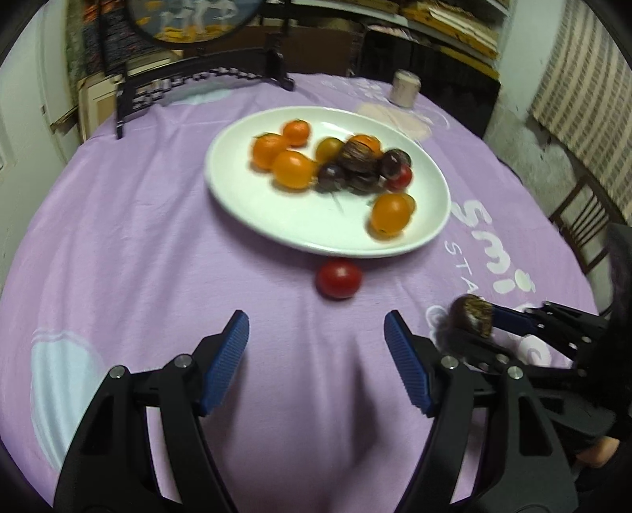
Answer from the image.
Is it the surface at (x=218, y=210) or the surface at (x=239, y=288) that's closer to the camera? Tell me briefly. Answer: The surface at (x=239, y=288) is closer.
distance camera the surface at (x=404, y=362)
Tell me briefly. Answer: It's roughly 89 mm from the lens.
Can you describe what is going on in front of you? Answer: My open gripper, with blue pads on its fingers, faces a table covered with a purple cloth. A plate of small tomatoes in orange, red and dark colours sits on the table, and one red tomato lies on the cloth just in front of it. Another black robot arm reaches in from the right, and there are shelves and a chair in the background.
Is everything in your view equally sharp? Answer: No, the end of the dark arm on the right looks blurry compared with the plate.
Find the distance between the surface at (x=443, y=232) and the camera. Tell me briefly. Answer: Roughly 241 mm.
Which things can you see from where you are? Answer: I can see a plate of small tomatoes, a loose tomato, a purple cloth, black robot parts, a small cylindrical object, a chair and a striped curtain.
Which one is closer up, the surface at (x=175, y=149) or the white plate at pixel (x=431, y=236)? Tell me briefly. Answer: That's the white plate at pixel (x=431, y=236).
